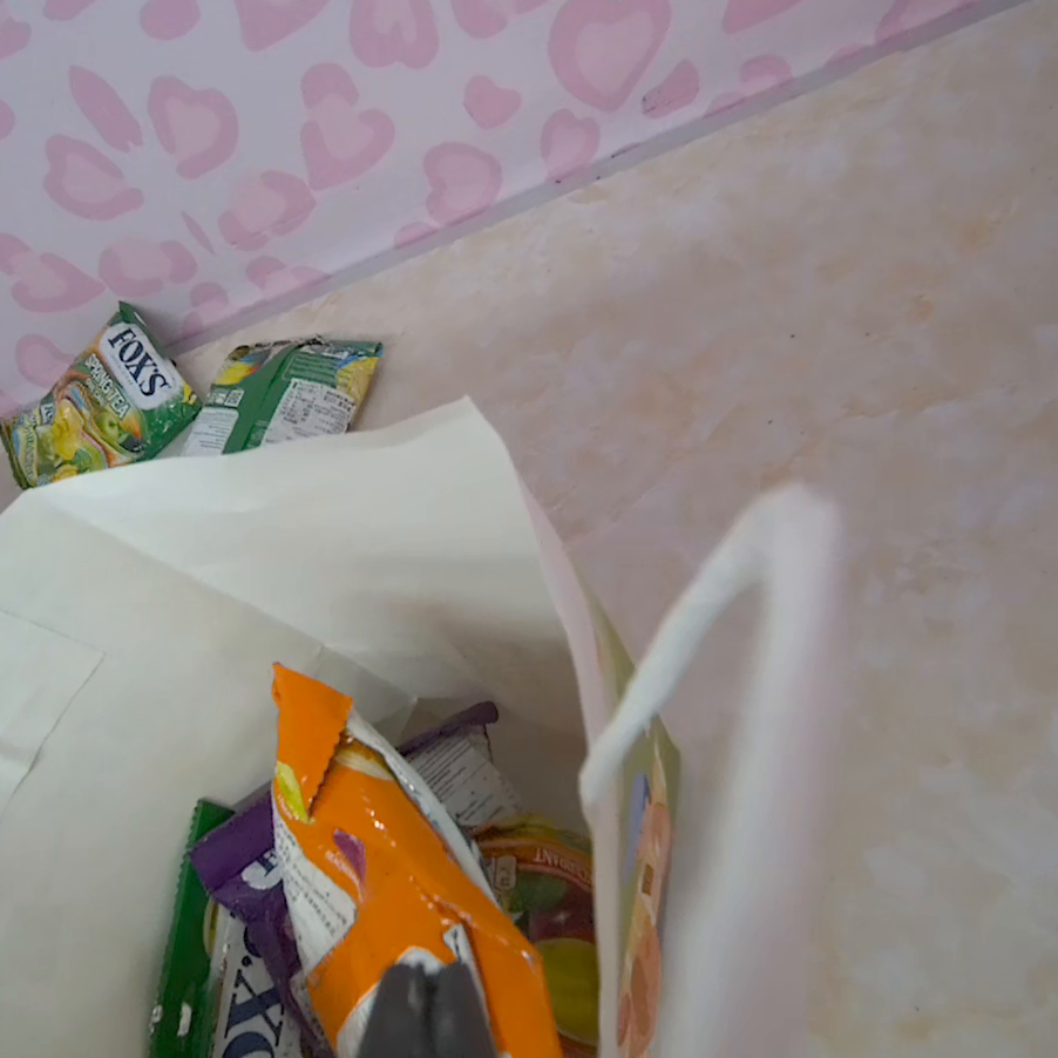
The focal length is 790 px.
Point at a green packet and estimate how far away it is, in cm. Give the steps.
Pixel: (117, 407)
Endpoints: (22, 486), (163, 355)
Size in pixels = √((163 − 22)² + (486 − 355)²) = 192 px
Actual size ≈ 14.4 cm
Depth = focal length × actual size ÷ size in pixels = 790 × 14.4 ÷ 192 = 59.2 cm
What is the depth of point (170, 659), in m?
0.240
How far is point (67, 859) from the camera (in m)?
0.235
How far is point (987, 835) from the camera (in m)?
0.300
